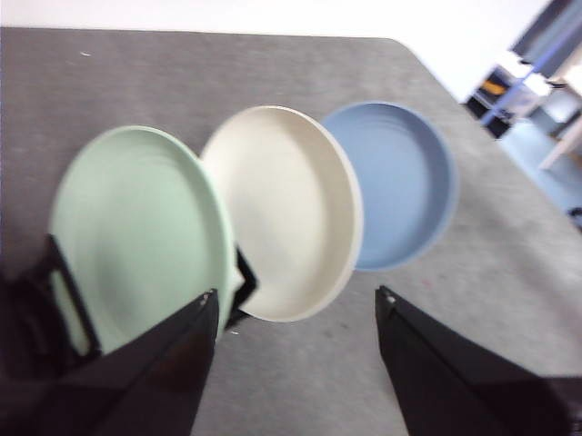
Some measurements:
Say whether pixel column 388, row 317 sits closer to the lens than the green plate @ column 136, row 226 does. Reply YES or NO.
YES.
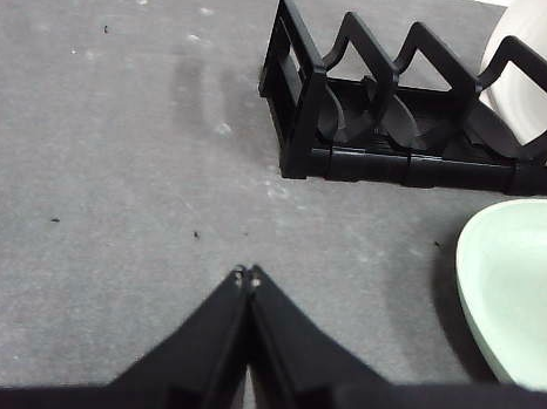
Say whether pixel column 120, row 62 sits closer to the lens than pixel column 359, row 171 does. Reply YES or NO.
NO.
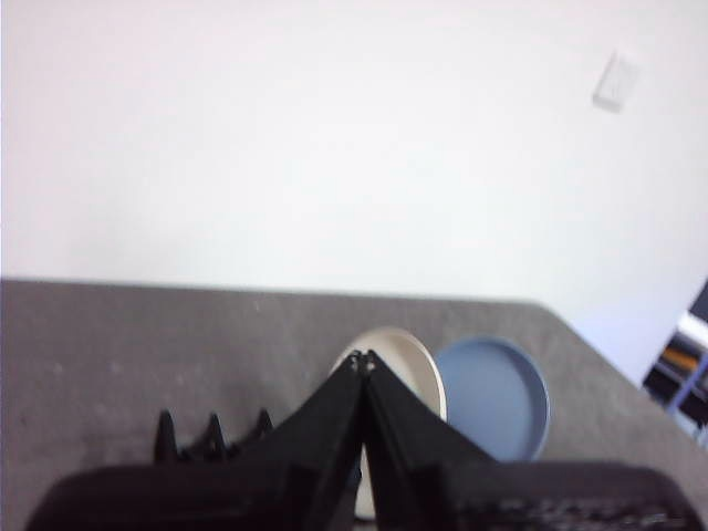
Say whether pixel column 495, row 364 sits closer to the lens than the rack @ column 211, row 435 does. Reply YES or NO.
NO.
